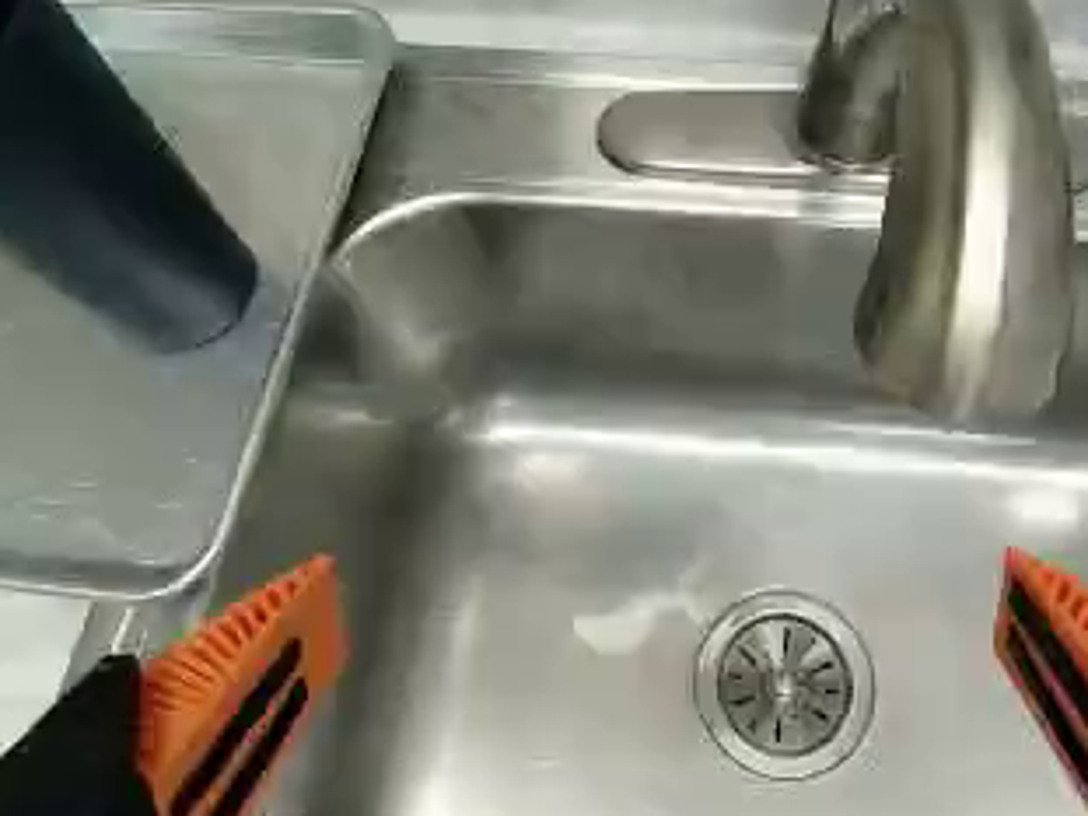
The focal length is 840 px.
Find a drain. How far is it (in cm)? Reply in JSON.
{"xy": [781, 681], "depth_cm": 54.0}
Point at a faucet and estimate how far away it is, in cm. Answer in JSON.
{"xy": [928, 68], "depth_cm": 20.2}
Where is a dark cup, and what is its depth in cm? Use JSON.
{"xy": [19, 155], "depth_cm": 28.1}
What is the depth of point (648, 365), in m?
0.56
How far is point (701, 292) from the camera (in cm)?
48.6
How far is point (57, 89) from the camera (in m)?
0.28
